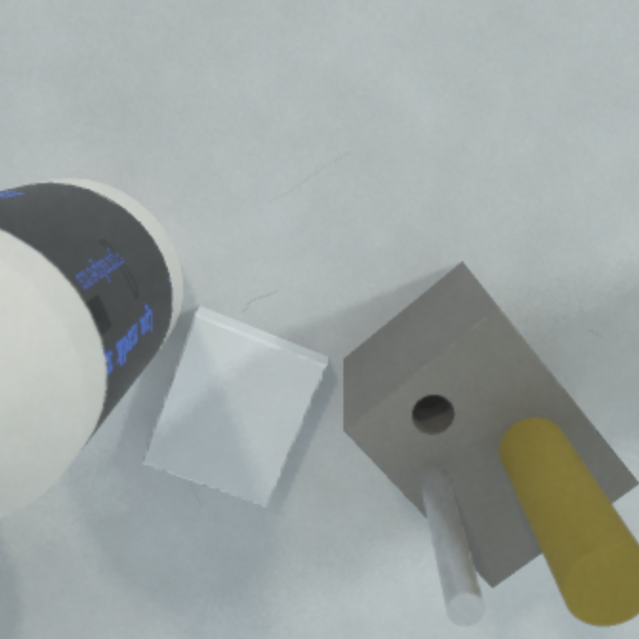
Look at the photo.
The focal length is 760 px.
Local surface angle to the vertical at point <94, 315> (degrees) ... 1°
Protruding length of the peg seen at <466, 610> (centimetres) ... 5 cm
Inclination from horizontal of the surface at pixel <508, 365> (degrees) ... 0°
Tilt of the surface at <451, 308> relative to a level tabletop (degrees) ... 90°
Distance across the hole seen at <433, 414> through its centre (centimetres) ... 1 cm
